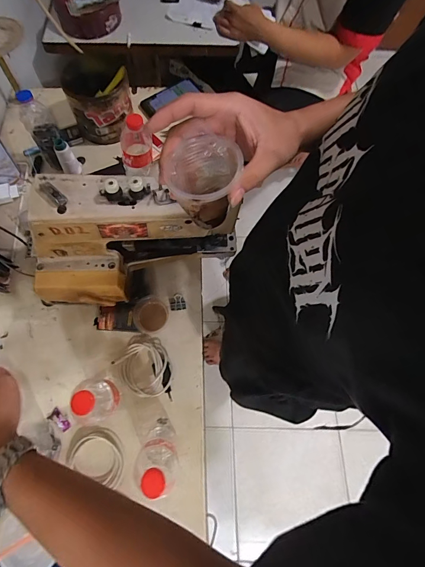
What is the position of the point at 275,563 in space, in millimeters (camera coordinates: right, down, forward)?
(37, 172, 237)

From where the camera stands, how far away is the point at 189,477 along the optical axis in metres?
0.640

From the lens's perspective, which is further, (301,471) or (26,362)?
(301,471)

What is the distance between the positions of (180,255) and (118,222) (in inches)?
7.26

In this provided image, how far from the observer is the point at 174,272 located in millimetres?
753

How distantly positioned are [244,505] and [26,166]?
4.465 ft

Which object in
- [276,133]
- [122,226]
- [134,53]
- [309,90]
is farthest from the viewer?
[309,90]

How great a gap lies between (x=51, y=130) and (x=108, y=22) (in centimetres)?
47.4

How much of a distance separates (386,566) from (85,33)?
3.964 ft

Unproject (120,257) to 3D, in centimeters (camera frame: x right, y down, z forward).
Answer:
(-17.3, -5.2, 60.2)

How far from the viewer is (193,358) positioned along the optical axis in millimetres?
711

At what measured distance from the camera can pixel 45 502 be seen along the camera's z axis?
283 mm

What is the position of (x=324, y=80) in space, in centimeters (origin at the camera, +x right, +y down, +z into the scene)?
(35.1, -65.3, 104.8)

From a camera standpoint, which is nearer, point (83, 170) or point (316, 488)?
point (83, 170)

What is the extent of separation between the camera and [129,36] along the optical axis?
0.901 m

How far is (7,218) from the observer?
75.0cm

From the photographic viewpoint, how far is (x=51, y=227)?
0.486m

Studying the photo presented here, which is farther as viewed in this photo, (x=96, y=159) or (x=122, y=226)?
(x=96, y=159)

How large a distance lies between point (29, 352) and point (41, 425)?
5.59 inches

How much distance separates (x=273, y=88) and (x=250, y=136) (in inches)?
36.41

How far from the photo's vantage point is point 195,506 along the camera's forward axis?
624mm

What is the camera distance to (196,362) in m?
0.709

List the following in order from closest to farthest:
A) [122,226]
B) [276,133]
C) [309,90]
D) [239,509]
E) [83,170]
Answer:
[276,133] → [122,226] → [83,170] → [309,90] → [239,509]
